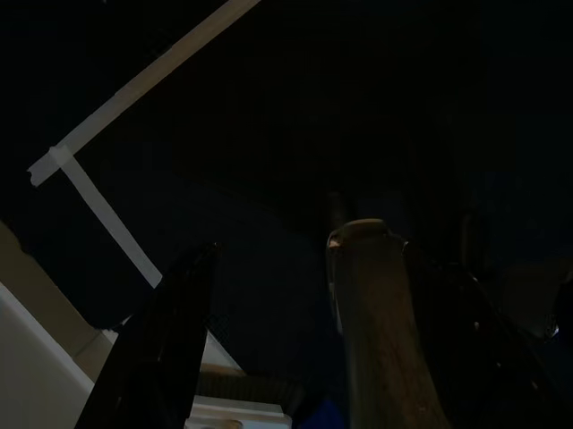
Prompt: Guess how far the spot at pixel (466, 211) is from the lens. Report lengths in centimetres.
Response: 61.0 centimetres

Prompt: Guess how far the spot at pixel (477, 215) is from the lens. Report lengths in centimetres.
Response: 60.2 centimetres

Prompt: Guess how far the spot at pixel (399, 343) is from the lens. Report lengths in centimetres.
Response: 11.9 centimetres

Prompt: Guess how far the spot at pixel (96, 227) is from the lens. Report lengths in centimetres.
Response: 60.5 centimetres

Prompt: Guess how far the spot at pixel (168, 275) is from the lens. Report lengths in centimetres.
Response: 8.6 centimetres

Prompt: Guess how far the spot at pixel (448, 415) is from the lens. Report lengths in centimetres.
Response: 7.9 centimetres

